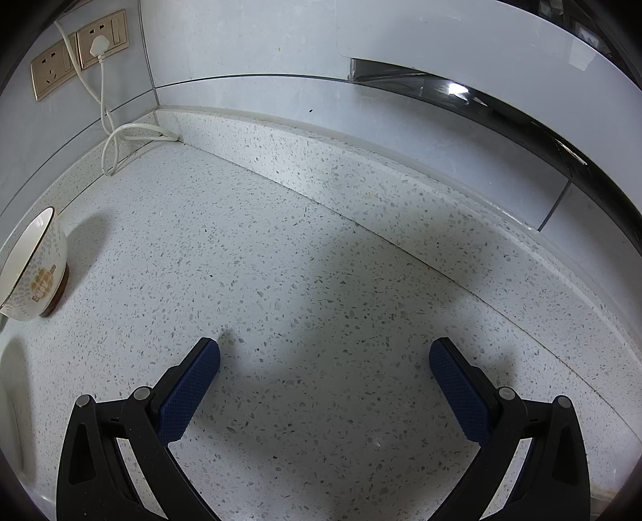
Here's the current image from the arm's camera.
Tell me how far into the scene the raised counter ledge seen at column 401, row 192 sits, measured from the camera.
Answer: 4.5 in
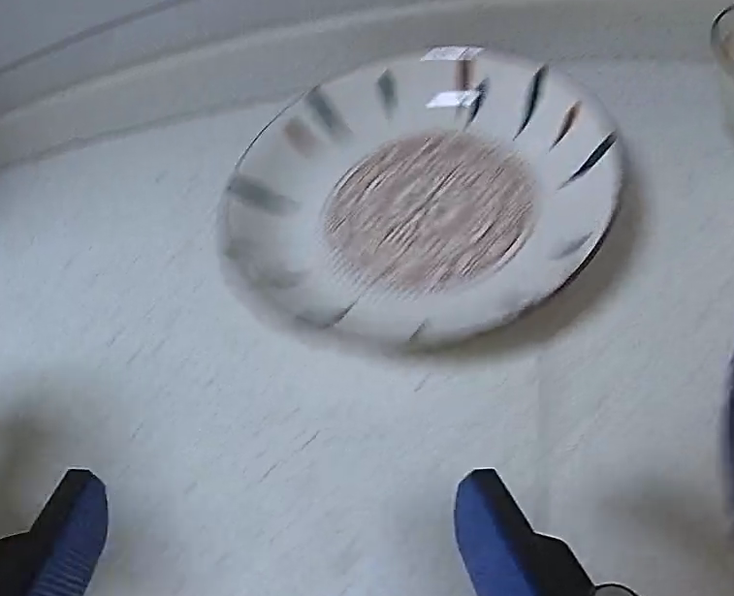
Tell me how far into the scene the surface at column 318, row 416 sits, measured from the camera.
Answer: 9.1 in
